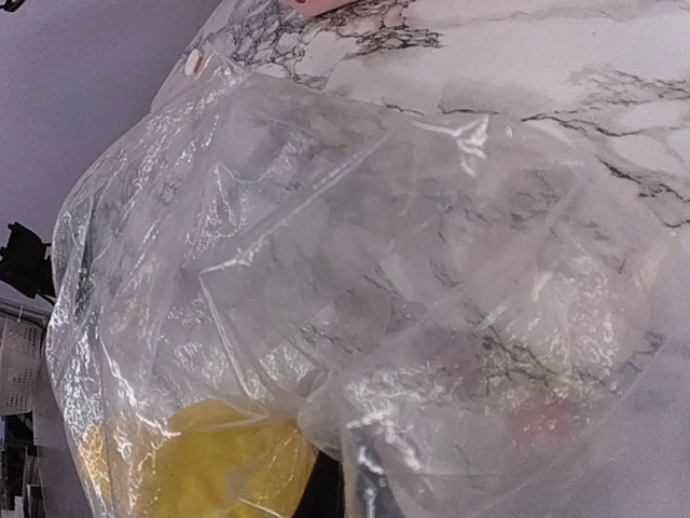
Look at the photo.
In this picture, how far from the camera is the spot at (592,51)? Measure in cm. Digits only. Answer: 11.2
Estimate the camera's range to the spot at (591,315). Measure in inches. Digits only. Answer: 3.7
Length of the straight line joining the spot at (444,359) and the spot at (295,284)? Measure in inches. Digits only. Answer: 3.2
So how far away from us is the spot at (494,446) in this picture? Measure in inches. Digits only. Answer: 3.9
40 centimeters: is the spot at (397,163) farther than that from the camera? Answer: no
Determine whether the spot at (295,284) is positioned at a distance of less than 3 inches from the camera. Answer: no
